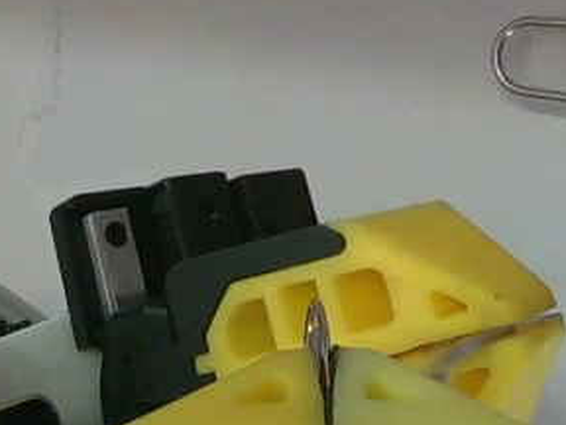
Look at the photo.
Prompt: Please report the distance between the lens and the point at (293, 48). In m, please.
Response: The point at (293, 48) is at a depth of 0.377 m.

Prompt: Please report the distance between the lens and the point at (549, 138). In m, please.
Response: The point at (549, 138) is at a depth of 0.287 m.

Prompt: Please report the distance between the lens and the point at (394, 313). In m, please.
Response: The point at (394, 313) is at a depth of 0.142 m.

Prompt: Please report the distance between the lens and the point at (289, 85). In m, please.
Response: The point at (289, 85) is at a depth of 0.382 m.

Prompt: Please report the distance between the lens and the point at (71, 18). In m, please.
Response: The point at (71, 18) is at a depth of 0.525 m.

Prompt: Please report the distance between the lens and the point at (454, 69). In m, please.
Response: The point at (454, 69) is at a depth of 0.313 m.

